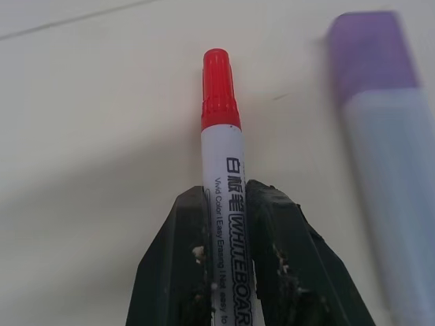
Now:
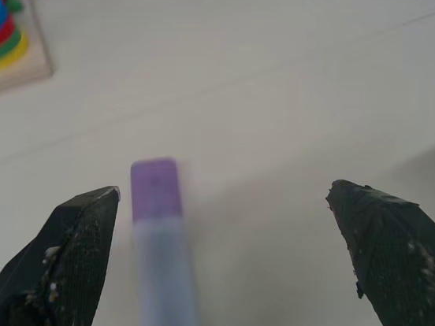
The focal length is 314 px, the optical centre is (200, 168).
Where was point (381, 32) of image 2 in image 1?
out of view
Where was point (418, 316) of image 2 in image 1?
on the gripper
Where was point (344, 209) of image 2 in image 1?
on the gripper
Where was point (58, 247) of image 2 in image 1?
on the gripper
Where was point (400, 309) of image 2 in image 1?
on the gripper
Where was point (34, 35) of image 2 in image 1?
out of view
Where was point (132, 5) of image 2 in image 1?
out of view
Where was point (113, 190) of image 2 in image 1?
on the gripper
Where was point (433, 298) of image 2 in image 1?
on the gripper
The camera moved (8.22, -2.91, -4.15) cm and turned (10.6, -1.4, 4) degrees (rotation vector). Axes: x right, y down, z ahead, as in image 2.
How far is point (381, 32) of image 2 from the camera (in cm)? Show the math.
Match in image 1: out of view, so can't triangulate
Estimated depth: about 25.2 cm
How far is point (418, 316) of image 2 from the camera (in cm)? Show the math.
Match in image 1: it moves with the camera, so can't triangulate
Estimated depth: about 6.3 cm
